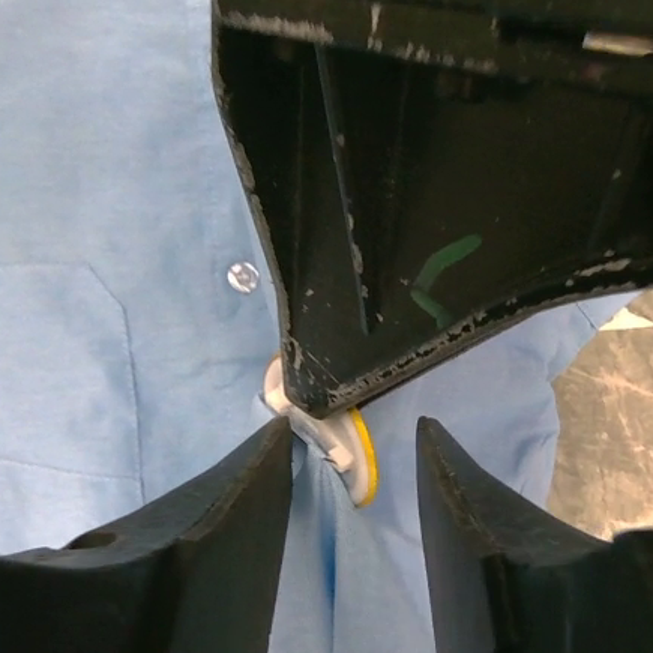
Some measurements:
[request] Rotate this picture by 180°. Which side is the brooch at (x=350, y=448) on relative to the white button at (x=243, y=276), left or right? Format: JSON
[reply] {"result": "left"}
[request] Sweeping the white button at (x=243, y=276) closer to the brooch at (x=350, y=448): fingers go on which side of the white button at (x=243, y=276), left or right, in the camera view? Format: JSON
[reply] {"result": "left"}
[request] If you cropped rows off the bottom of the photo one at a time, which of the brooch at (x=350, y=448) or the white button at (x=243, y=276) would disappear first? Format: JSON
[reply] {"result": "the brooch"}
